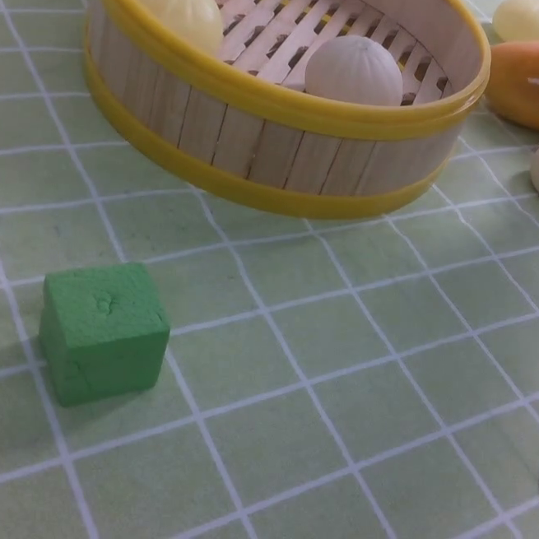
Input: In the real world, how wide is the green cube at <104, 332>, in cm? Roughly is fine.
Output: Roughly 5 cm.
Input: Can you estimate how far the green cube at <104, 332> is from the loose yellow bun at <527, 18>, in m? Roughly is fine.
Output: They're about 0.46 m apart.
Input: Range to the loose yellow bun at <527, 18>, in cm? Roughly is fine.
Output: 58 cm from the camera.
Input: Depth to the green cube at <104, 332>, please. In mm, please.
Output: I'd estimate 247 mm.
